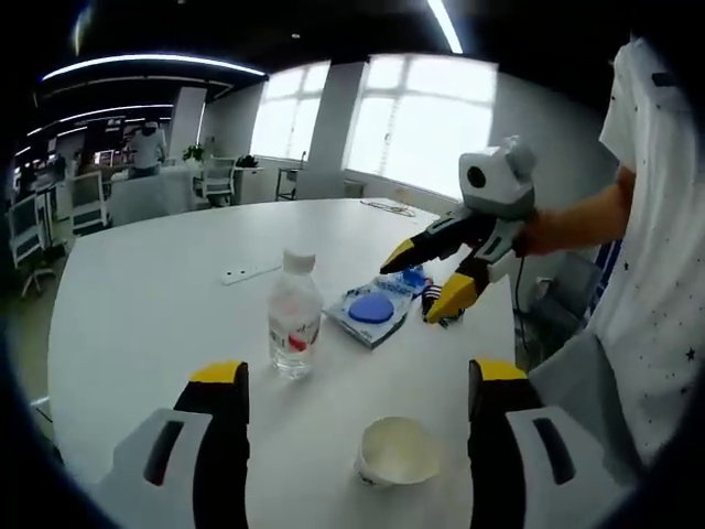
(1) Scanning the image from left to right, is the bottle seen at 292,328 passed before the paper cup?
Solution: yes
(2) Does nudging the bottle seen at 292,328 toward the left edge of the picture mean closing in on the paper cup sideways?
Solution: no
(3) If a flash went off at the camera, which object would its light reach first, the blue packet seen at 372,312 or the paper cup?
Solution: the paper cup
(4) A robot reported the paper cup as the more distant object compared with the blue packet seen at 372,312. Was that report accurate?
Solution: no
